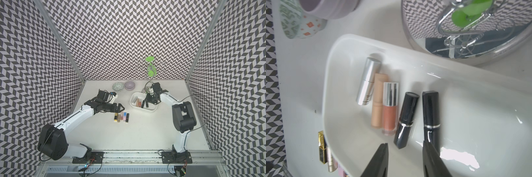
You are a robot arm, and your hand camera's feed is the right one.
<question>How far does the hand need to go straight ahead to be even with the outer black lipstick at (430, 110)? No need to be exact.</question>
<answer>0.04 meters</answer>
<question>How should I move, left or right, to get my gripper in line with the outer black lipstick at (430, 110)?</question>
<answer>right</answer>
